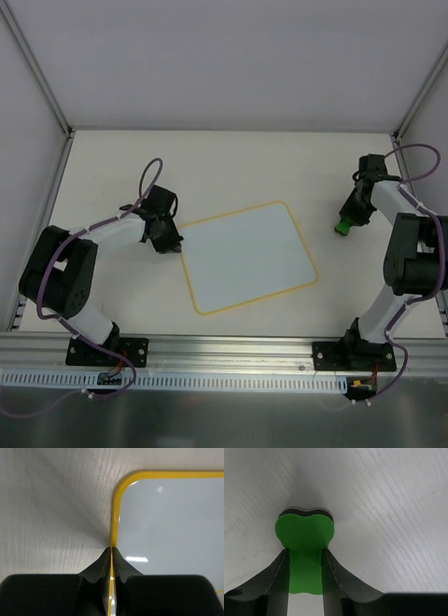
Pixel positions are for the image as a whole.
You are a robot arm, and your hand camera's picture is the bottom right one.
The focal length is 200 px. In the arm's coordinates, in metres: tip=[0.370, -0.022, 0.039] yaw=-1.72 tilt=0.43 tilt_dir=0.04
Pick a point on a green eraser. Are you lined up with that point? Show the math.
Green eraser: pixel (304, 533)
Spot straight below the gripper: (305, 554)
Error right in the picture ≈ -0.001 m
Error up in the picture ≈ 0.017 m
Picture right, in the arm's axes = (cos(yaw), sin(yaw)) = (cos(-1.72), sin(-1.72)) = (-0.149, -0.989)
Picture up, in the arm's axes = (-sin(yaw), cos(yaw)) = (0.989, -0.149)
Move = error right × picture right + error up × picture up = -0.001 × (-0.149, -0.989) + 0.017 × (0.989, -0.149) = (0.017, -0.002) m
New position = tip + move = (0.370, -0.022) + (0.017, -0.002) = (0.387, -0.024) m
Length of the move = √(0.017² + (-0.002)²) = 0.017 m
Lined up (within 0.02 m)? 0.017 < 0.02, so yes
